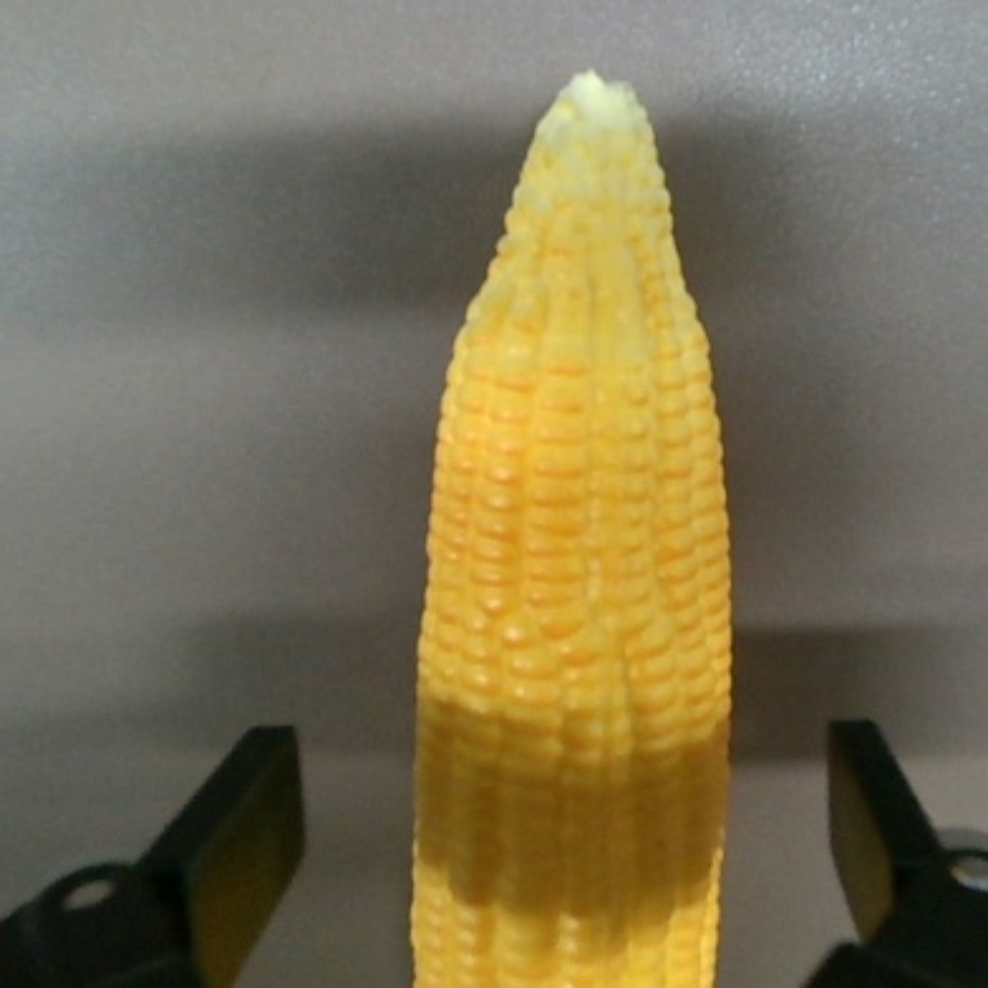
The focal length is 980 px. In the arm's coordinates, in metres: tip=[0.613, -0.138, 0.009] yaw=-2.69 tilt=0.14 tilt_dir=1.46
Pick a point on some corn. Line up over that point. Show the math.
Corn: pixel (578, 538)
Where the gripper would land: (567, 742)
Offset right in the picture ≈ 0.006 m
Offset up in the picture ≈ 0.047 m
Picture right, in the arm's axes = (cos(yaw), sin(yaw)) = (cos(-2.69), sin(-2.69)) = (-0.900, -0.436)
Picture up, in the arm's axes = (-sin(yaw), cos(yaw)) = (0.436, -0.900)
Move = offset right × picture right + offset up × picture up = 0.006 × (-0.900, -0.436) + 0.047 × (0.436, -0.900) = (0.015, -0.045) m
Target = tip + move = (0.613, -0.138) + (0.015, -0.045) = (0.628, -0.183) m
Length of the move = √(0.015² + (-0.045)²) = 0.047 m
Already lined up (within 0.02 m)? 0.047 ≥ 0.02, so no
